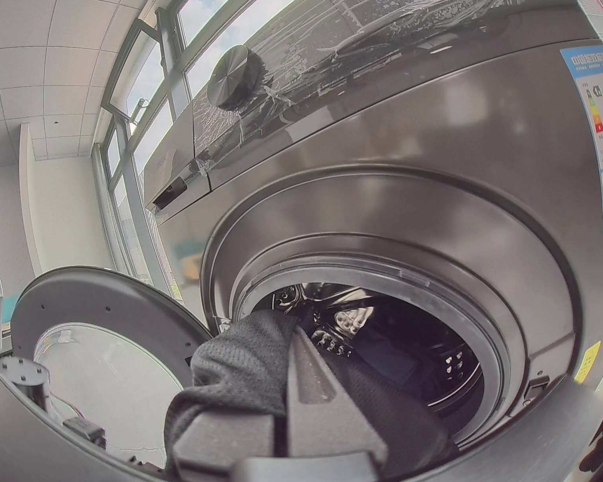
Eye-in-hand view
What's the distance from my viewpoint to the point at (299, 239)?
18.0 cm
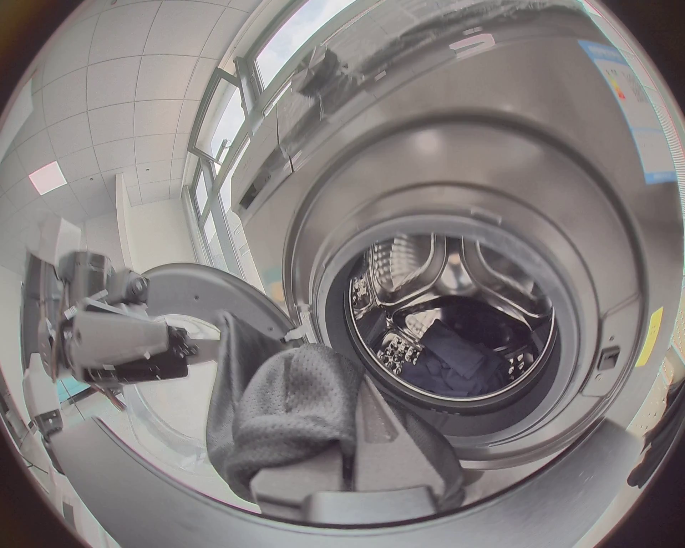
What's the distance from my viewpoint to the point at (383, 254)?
50.7 cm
